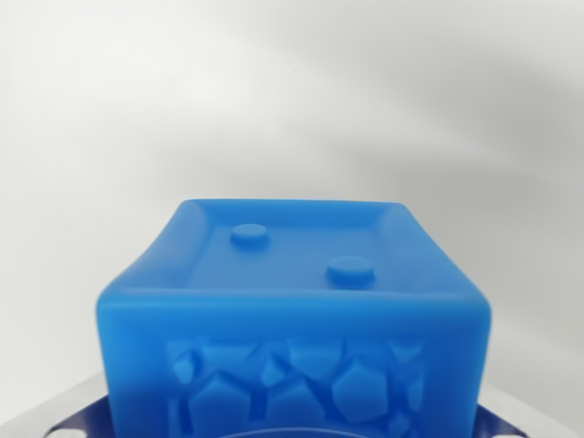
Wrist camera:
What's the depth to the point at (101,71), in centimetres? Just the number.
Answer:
21.9
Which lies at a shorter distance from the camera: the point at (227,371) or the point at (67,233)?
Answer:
point at (227,371)
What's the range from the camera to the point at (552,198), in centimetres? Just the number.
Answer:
23.7
